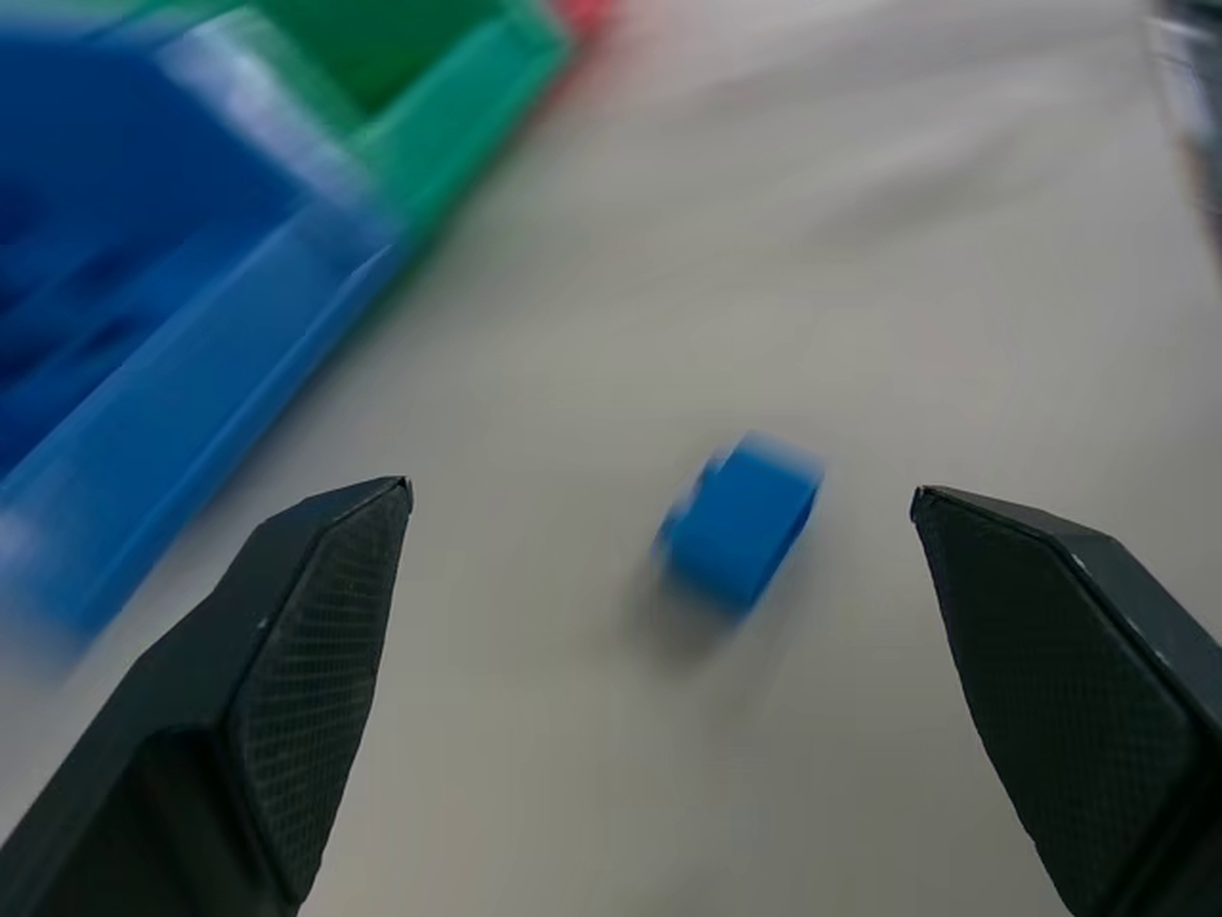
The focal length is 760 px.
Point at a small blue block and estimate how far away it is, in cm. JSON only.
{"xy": [745, 514], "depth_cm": 15.3}
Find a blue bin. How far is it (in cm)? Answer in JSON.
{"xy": [176, 348], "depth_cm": 16.0}
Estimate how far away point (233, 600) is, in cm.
6.6
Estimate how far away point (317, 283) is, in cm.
18.6
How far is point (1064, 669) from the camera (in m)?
0.07
